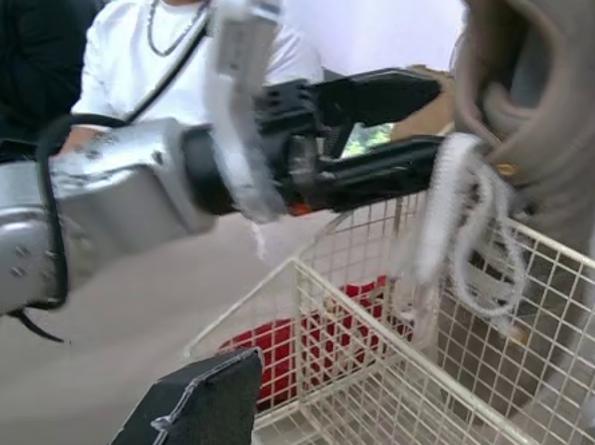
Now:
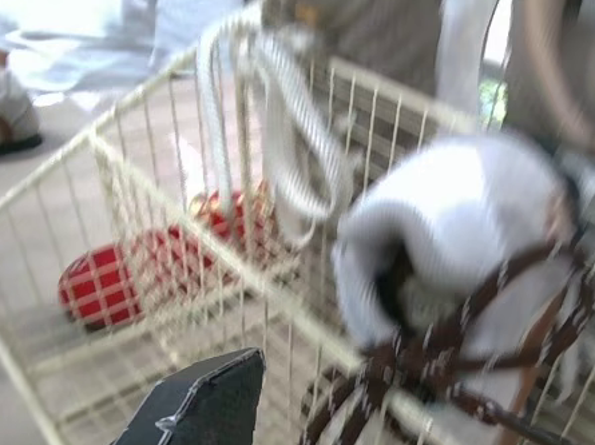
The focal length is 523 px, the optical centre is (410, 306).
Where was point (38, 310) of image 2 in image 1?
hidden
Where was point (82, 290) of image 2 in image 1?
hidden
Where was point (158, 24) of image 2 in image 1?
hidden
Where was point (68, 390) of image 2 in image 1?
out of view
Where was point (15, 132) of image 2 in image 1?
hidden
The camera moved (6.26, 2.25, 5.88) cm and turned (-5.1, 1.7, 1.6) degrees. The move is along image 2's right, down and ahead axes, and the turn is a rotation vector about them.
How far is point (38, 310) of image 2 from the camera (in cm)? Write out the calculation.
Match in image 1: hidden, so can't triangulate
Estimated depth: about 32.2 cm
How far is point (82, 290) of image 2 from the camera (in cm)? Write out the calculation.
Match in image 1: hidden, so can't triangulate
Estimated depth: about 30.1 cm
